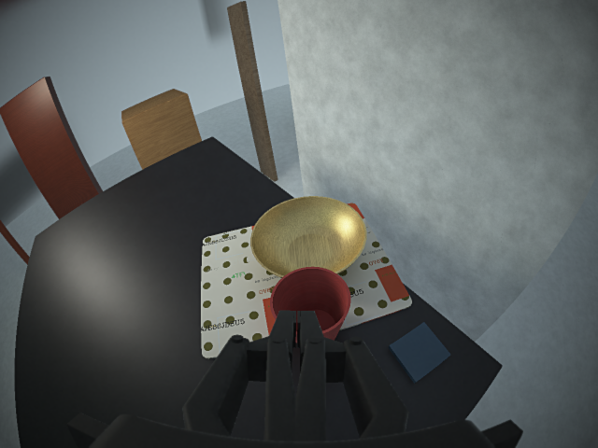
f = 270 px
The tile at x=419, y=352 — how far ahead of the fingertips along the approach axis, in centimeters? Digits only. 15.6
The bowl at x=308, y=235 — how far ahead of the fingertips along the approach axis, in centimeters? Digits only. 33.4
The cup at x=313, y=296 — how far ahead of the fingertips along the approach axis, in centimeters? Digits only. 21.1
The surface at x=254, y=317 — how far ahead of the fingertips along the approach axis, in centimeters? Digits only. 23.1
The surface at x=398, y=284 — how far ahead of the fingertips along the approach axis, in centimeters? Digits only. 24.3
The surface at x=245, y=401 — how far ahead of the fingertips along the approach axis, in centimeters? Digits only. 14.4
